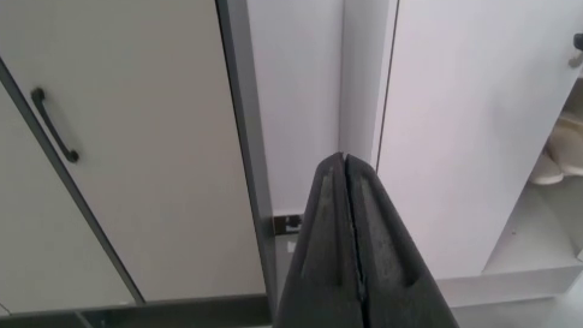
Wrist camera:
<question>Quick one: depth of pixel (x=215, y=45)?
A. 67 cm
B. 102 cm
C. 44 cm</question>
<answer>C</answer>
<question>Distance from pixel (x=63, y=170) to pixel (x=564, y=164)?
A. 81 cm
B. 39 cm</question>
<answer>A</answer>
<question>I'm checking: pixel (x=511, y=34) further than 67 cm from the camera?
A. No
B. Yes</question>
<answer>A</answer>
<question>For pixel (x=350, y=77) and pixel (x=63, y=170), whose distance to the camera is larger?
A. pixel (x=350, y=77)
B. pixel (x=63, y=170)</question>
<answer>A</answer>
